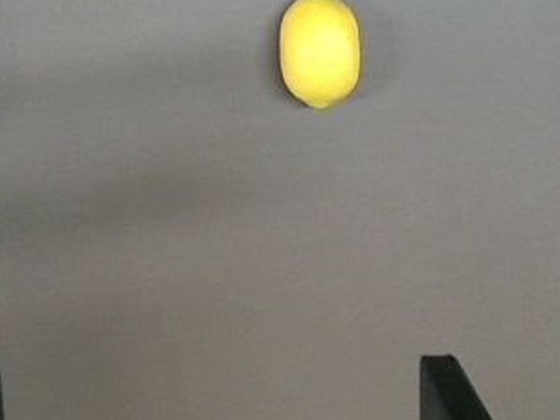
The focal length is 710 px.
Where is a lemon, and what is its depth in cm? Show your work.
Pixel: (318, 28)
Edges: (280, 45), (358, 45)
Size in pixels = 358 - 280 = 78 px
Actual size: about 5.7 cm
Depth = focal length * actual size / size in pixels = 710 * 5.7 / 78 = 51.9 cm
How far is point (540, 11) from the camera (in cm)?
55.8
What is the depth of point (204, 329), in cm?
61.2
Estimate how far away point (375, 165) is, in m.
0.58
